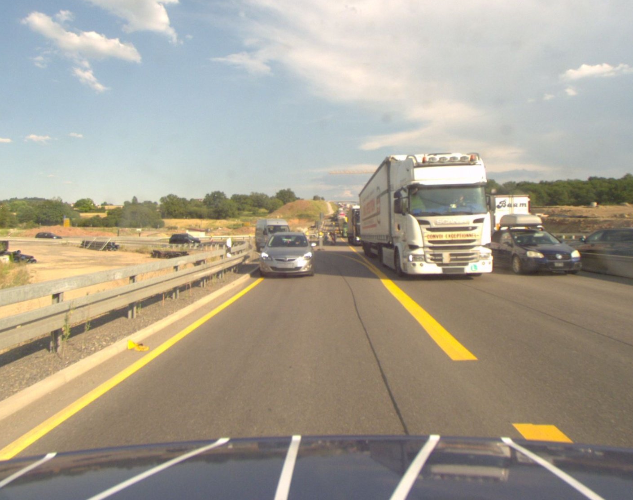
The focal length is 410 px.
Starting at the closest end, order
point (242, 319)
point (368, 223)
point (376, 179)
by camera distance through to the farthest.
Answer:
point (242, 319), point (376, 179), point (368, 223)

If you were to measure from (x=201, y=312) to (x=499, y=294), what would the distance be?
271 inches

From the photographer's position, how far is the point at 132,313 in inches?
278

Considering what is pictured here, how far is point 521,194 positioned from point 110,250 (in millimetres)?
44775

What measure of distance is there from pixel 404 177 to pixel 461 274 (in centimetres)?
328

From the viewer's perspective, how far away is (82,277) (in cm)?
2045

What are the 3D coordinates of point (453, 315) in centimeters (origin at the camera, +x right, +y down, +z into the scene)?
(255, 121, 786)

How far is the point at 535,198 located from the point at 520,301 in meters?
24.0

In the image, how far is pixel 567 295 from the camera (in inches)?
389

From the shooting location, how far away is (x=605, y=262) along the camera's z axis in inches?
506

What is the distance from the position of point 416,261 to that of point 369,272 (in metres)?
3.35

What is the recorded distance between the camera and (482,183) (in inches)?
468

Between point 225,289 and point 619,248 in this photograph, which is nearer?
point 225,289

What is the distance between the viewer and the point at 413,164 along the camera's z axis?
12.1m

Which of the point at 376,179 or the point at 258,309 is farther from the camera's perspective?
the point at 376,179

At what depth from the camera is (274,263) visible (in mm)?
12552

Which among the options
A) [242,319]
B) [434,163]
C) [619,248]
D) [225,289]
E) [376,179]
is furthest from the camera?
[376,179]

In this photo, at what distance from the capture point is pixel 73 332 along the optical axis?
16.4 feet

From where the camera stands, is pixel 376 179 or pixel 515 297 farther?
pixel 376 179

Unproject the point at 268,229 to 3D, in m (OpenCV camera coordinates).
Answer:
(-3.72, -1.55, 30.52)

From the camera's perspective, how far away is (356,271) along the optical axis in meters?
16.0

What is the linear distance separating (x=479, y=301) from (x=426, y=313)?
193 cm

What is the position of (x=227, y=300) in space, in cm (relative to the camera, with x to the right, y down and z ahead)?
(-212, 119, 963)
